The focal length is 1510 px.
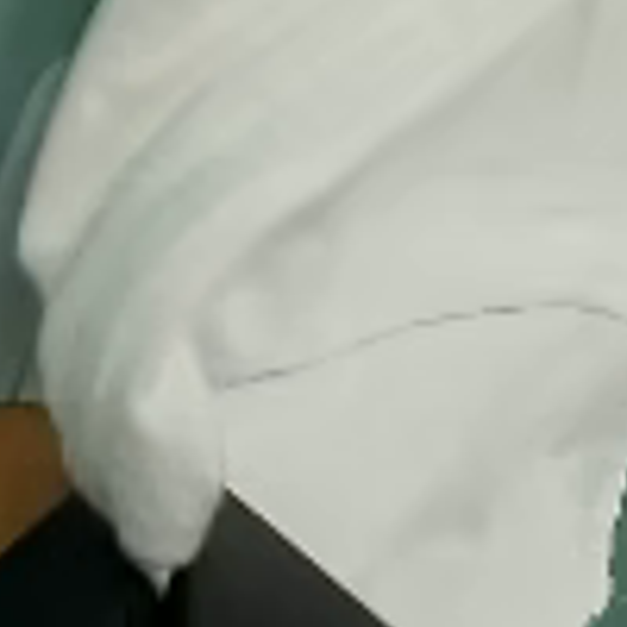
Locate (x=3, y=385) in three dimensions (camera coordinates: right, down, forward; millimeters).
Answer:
(-37, 9, 180)

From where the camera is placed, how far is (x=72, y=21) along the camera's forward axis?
0.165 meters

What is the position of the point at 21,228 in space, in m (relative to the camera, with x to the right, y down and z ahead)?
(-0.033, -0.010, 0.170)

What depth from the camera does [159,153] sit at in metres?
0.178

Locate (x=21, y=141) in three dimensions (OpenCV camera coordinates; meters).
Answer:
(-0.032, -0.019, 0.166)

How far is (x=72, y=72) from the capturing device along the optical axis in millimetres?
166

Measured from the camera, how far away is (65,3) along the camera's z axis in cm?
16.3

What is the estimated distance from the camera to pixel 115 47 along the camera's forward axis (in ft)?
0.556

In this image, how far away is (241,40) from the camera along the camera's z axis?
0.182 m

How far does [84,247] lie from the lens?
173 mm

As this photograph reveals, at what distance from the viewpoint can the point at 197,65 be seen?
179mm

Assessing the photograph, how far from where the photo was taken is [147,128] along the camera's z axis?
0.177 meters
